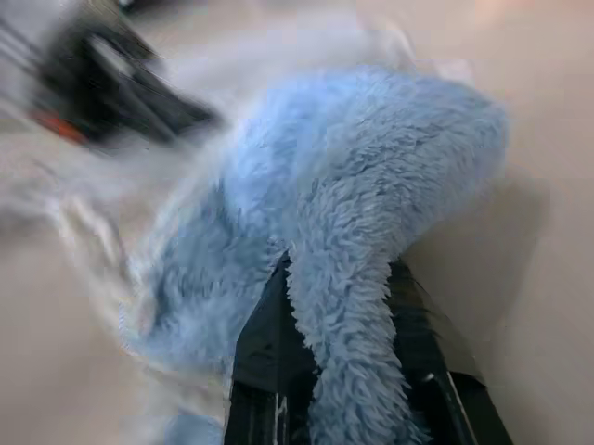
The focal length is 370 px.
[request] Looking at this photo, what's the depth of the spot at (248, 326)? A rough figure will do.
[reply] Roughly 7cm from the viewpoint.
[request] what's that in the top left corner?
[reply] a blurry black object with an orange bit
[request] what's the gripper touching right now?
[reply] fuzzy blue fabric or plush
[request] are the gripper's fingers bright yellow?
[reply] no, they're black
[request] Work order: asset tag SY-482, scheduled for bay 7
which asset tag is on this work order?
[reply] The asset tag is SY-482.
